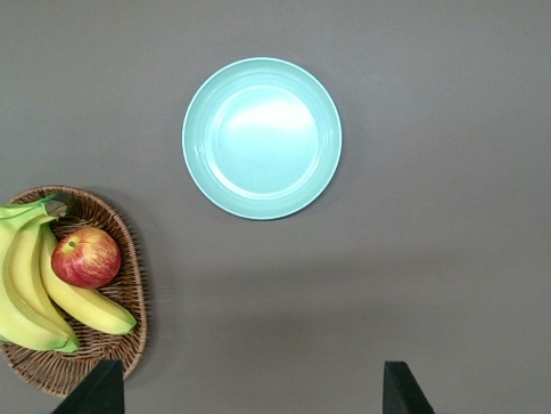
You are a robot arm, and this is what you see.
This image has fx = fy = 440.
So is the point at [477, 272] further from the camera than 27 cm, would you say?
Answer: yes
Length of the straight line joining the point at [477, 272] and the point at [371, 138]? A rough figure will do.
Answer: 22 cm
From the camera, how far is the point at [362, 274]? A rough figure will do.
Answer: 57 cm
Estimate how far from the lens the point at [343, 202] is. A rough figure will do.
Answer: 57 cm
Ranking the point at [371, 138] and the point at [101, 397] by distance from the camera, which comes out farther?
Answer: the point at [371, 138]
